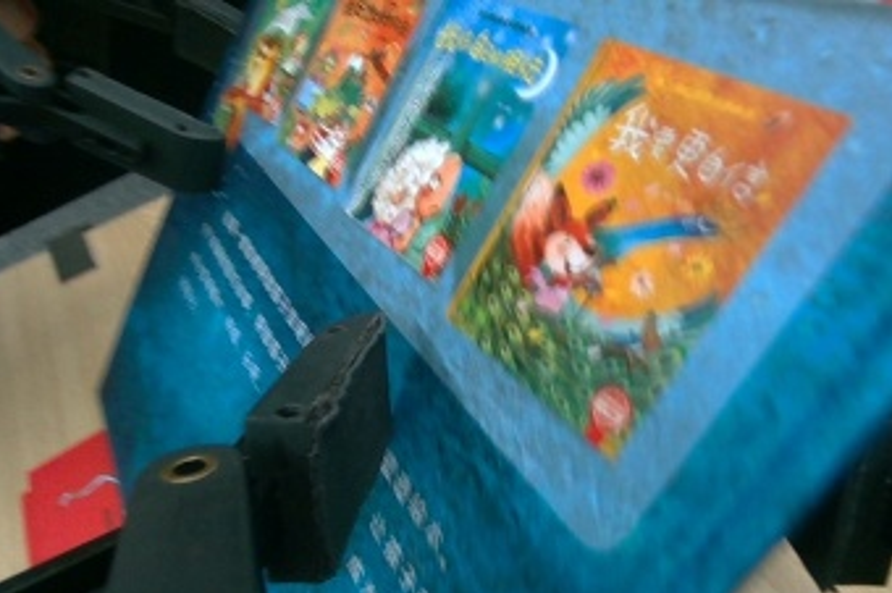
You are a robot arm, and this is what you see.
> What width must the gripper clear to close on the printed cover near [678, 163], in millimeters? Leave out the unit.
59
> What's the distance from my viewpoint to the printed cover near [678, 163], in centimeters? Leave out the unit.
9.3
